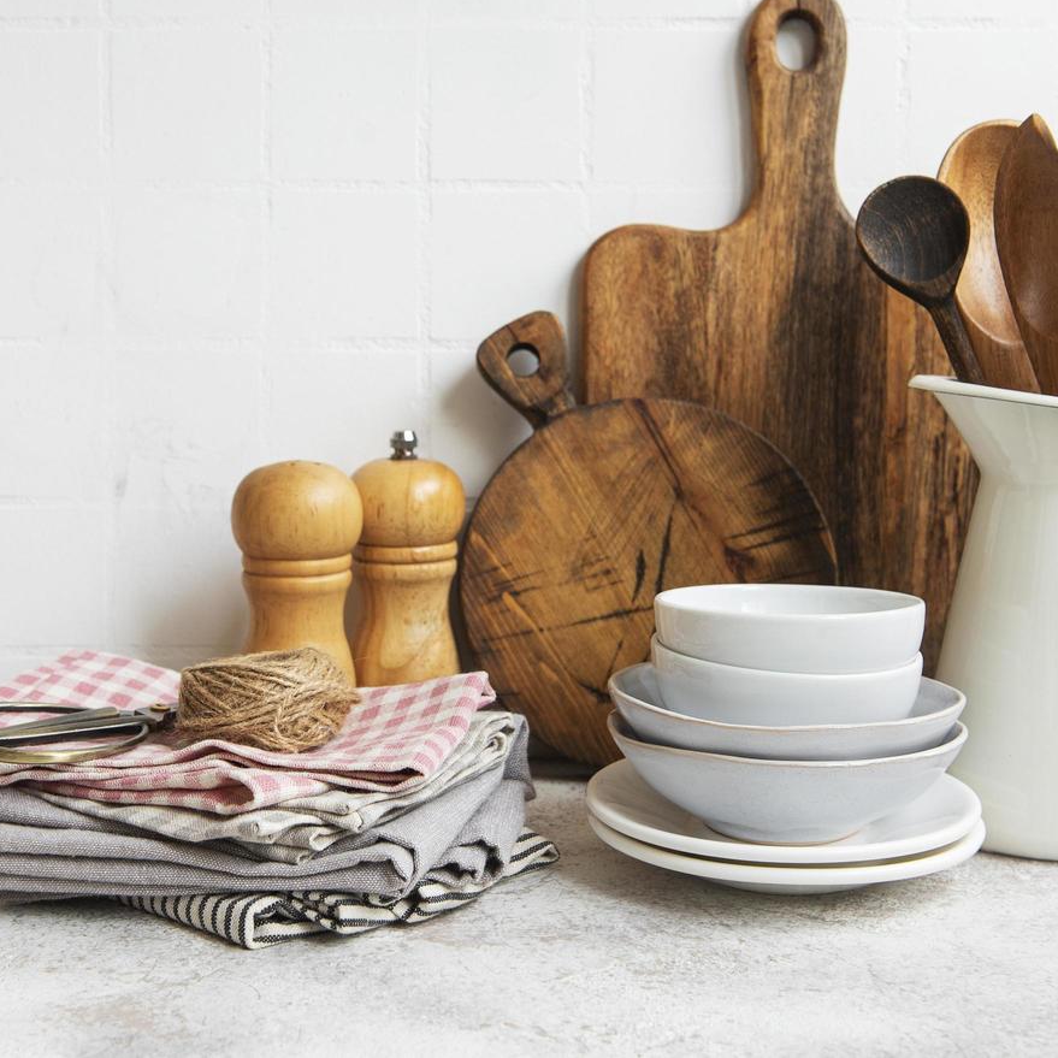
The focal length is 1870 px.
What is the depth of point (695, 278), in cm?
119.4
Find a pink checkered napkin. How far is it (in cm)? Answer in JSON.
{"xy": [213, 763], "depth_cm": 92.0}
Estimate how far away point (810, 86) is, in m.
1.191
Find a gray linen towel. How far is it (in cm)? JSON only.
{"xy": [182, 867], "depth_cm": 91.3}
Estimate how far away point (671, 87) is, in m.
1.207
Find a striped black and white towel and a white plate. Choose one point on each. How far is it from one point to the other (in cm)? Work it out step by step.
Striped black and white towel: pixel (341, 909), depth ≈ 90.3 cm
White plate: pixel (703, 839), depth ≈ 93.1 cm
Offset in the image plane ≈ 18.0 cm
Depth offset = 93.1 - 90.3 = 2.8 cm
Distance = sqrt(offset in the image plane^2 + depth offset^2) = sqrt(18.0^2 + 2.8^2) = 18.2 cm
